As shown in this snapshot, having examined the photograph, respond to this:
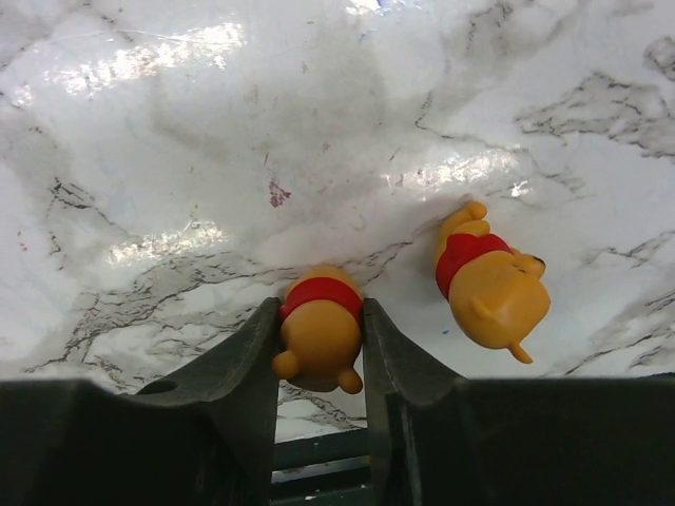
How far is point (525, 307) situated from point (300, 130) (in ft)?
0.274

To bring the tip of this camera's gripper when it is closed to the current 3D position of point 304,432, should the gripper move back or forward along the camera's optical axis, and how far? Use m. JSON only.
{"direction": "forward", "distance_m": 0.031}

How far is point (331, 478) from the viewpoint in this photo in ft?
0.648

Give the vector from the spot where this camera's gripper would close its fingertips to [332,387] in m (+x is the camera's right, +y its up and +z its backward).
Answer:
(0.004, -0.018, 0.032)

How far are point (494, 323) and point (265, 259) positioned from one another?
80 mm

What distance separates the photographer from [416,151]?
5.25 inches

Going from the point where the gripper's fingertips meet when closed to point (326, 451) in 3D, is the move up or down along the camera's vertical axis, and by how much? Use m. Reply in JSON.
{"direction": "down", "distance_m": 0.070}

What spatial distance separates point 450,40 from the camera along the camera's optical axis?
0.121 metres

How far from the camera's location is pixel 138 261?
147mm

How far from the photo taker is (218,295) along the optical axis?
0.152 meters

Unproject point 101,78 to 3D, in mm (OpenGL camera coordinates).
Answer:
(-72, 53, -123)

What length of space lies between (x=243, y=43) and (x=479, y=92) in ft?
0.237

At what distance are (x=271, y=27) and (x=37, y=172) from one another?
89 millimetres

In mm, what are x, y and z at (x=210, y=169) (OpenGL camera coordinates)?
(-42, 28, -134)

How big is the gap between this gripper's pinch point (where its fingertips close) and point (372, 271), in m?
0.022

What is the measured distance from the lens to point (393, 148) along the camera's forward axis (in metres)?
0.133

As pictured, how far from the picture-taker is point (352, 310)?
0.406 ft

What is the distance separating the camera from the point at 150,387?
0.252 ft

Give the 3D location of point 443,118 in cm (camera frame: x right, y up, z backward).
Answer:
(3.2, 4.3, -12.9)

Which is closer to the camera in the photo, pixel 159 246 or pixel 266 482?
pixel 266 482

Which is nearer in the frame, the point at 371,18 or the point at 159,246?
the point at 371,18

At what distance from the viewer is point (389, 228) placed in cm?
14.3

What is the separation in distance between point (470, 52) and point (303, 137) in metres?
0.056

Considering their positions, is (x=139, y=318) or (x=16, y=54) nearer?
(x=16, y=54)

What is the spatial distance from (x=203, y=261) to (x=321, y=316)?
0.057 metres
